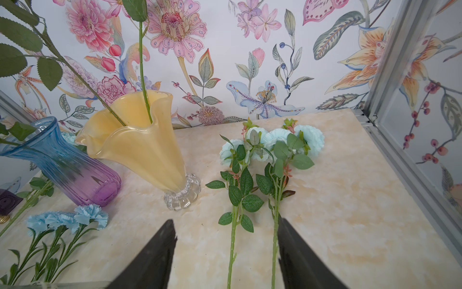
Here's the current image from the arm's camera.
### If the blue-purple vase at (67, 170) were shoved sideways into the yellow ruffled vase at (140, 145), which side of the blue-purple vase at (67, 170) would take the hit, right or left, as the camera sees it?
Right

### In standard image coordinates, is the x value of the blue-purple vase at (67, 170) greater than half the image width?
No

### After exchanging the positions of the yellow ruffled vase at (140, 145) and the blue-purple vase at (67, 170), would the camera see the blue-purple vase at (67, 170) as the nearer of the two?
Yes

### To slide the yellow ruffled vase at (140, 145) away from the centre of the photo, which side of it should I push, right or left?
Right

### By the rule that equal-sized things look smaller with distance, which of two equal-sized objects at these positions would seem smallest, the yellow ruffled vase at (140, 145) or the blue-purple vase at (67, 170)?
The blue-purple vase

